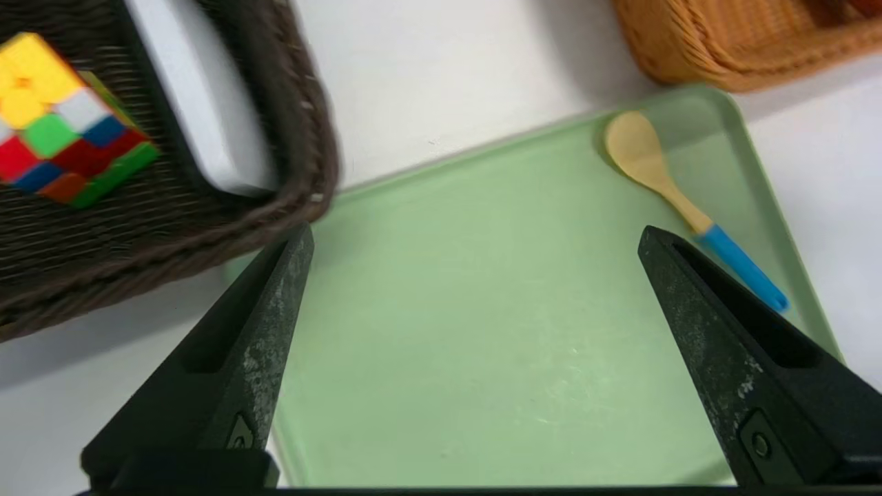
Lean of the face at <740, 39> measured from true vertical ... 86 degrees
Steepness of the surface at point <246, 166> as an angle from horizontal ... 71 degrees
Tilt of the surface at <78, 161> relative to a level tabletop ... 86 degrees
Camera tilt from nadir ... 11 degrees
